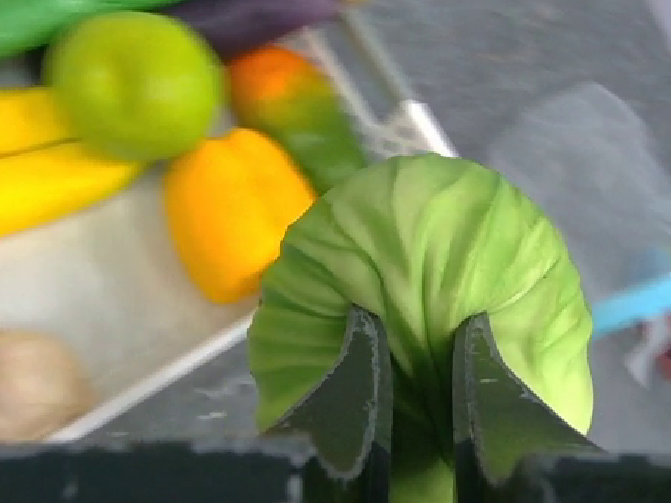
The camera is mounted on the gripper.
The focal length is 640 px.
the surface at (664,3) or the surface at (396,396) in front - The surface at (396,396).
depth to the surface at (645,171) - 60.2 centimetres.
the surface at (645,171) → the surface at (158,112) length - 49.6 centimetres.
closest to lens, the surface at (629,264) or the surface at (147,265) - The surface at (147,265).
distance from camera to the surface at (158,112) - 29.4 centimetres.
